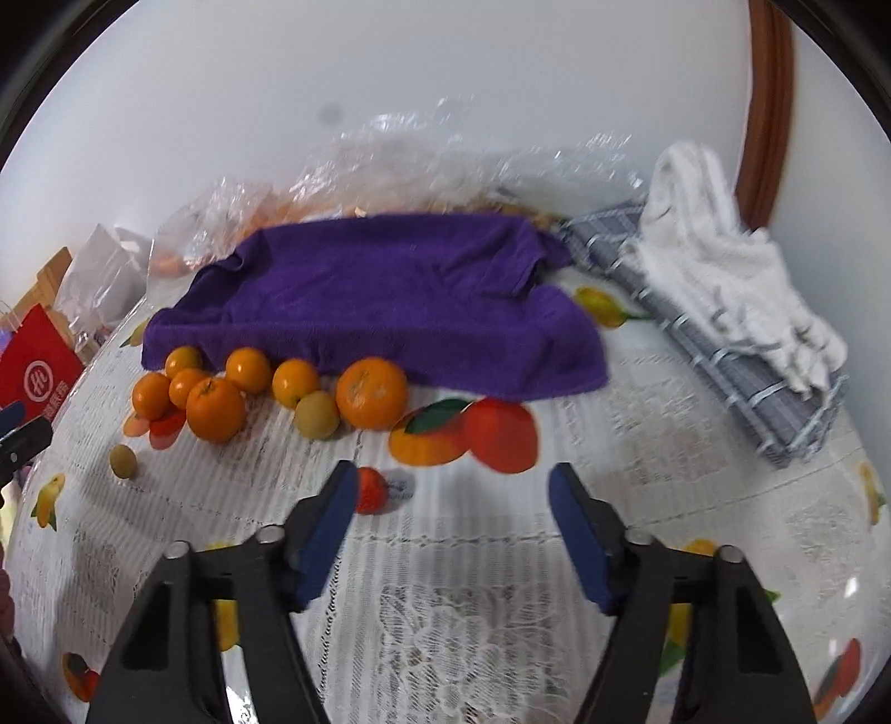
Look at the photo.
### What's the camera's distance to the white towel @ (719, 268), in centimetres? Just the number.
20.6

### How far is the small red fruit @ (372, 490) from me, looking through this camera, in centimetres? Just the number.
14.9

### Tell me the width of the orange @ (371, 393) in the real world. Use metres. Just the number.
0.041

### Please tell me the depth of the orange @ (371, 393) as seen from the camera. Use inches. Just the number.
6.9

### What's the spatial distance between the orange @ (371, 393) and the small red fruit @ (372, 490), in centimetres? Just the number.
5.1

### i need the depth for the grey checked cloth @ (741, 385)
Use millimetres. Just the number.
171

